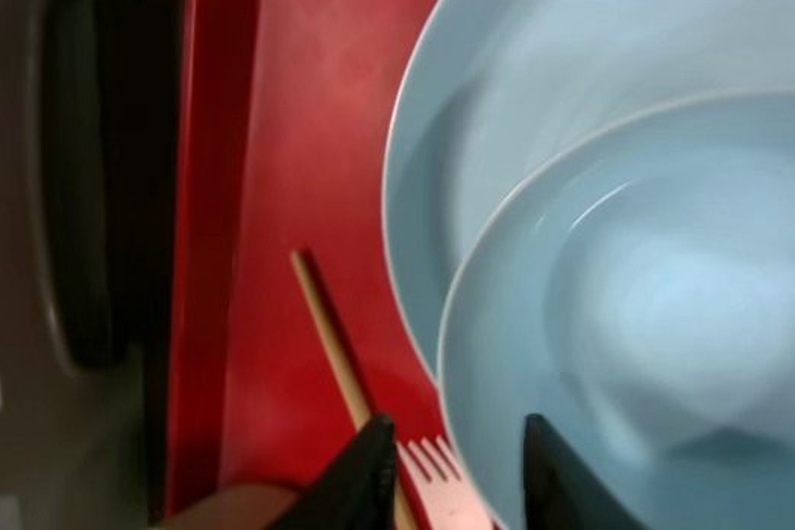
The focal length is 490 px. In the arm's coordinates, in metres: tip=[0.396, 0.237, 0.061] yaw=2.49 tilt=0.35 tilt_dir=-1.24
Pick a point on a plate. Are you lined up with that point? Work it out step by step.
Plate: pixel (545, 58)
Going straight down, the gripper lands at: (508, 341)
Gap right in the picture: about 0.005 m
Gap up in the picture: about 0.076 m
Picture right, in the arm's axes = (cos(yaw), sin(yaw)) = (cos(2.49), sin(2.49)) = (-0.795, 0.606)
Picture up, in the arm's axes = (-sin(yaw), cos(yaw)) = (-0.606, -0.795)
Move = gap right * picture right + gap up * picture up = 0.005 * (-0.795, 0.606) + 0.076 * (-0.606, -0.795) = (-0.050, -0.057) m
New position = tip + move = (0.396, 0.237) + (-0.050, -0.057) = (0.346, 0.180) m
Length of the move = sqrt((-0.050)^2 + (-0.057)^2) = 0.076 m
Lined up (within 0.02 m)? 0.076 >= 0.02, so no
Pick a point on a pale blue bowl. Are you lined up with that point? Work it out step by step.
Pale blue bowl: pixel (744, 395)
Going straight down, the gripper lands at: (508, 341)
Gap right in the picture: about 0.065 m
Gap up in the picture: about -0.014 m
Picture right, in the arm's axes = (cos(yaw), sin(yaw)) = (cos(2.49), sin(2.49)) = (-0.795, 0.606)
Picture up, in the arm's axes = (-sin(yaw), cos(yaw)) = (-0.606, -0.795)
Move = gap right * picture right + gap up * picture up = 0.065 * (-0.795, 0.606) + (-0.014) * (-0.606, -0.795) = (-0.043, 0.051) m
New position = tip + move = (0.396, 0.237) + (-0.043, 0.051) = (0.353, 0.288) m
Length of the move = sqrt((-0.043)^2 + 0.051^2) = 0.067 m
Lined up (within 0.02 m)? 0.067 >= 0.02, so no
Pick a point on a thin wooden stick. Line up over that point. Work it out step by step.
Thin wooden stick: pixel (333, 354)
Going straight down, the gripper lands at: (508, 341)
Gap right in the picture: about -0.069 m
Gap up in the picture: about -0.022 m
Picture right, in the arm's axes = (cos(yaw), sin(yaw)) = (cos(2.49), sin(2.49)) = (-0.795, 0.606)
Picture up, in the arm's axes = (-sin(yaw), cos(yaw)) = (-0.606, -0.795)
Move = gap right * picture right + gap up * picture up = -0.069 * (-0.795, 0.606) + (-0.022) * (-0.606, -0.795) = (0.068, -0.024) m
New position = tip + move = (0.396, 0.237) + (0.068, -0.024) = (0.464, 0.213) m
Length of the move = sqrt(0.068^2 + (-0.024)^2) = 0.072 m
Lined up before moving (within 0.02 m)? 0.072 >= 0.02, so no
